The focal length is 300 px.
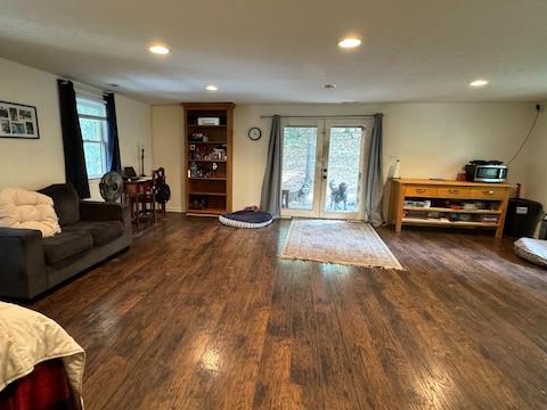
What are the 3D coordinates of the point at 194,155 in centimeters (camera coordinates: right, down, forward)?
(-161, -100, 585)

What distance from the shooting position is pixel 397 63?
9.90 feet

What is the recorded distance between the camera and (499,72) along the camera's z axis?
3.38 metres

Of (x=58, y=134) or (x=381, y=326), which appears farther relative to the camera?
(x=58, y=134)

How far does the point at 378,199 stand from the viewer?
5.71 m

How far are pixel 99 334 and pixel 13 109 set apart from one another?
104 inches

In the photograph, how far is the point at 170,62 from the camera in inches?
114

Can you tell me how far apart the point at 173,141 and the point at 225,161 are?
1157 mm

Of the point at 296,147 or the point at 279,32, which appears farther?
the point at 296,147

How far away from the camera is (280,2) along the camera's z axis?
1768 millimetres

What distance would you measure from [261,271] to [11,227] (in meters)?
2.40

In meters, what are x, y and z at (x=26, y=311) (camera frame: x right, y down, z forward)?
(-1.01, 0.44, 1.12)

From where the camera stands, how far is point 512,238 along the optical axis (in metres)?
5.14

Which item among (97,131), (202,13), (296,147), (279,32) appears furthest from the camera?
(296,147)

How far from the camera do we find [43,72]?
3259 mm

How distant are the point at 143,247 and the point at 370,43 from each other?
3.37 metres

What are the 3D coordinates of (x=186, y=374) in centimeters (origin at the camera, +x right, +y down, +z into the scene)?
(-51, 97, 167)

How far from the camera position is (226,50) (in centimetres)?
258

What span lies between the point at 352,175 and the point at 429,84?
2189 millimetres

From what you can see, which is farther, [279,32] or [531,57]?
[531,57]

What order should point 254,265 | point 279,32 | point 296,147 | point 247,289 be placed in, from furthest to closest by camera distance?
point 296,147
point 254,265
point 247,289
point 279,32

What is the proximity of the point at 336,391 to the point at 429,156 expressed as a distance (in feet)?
16.5

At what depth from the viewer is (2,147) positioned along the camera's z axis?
2.82 m
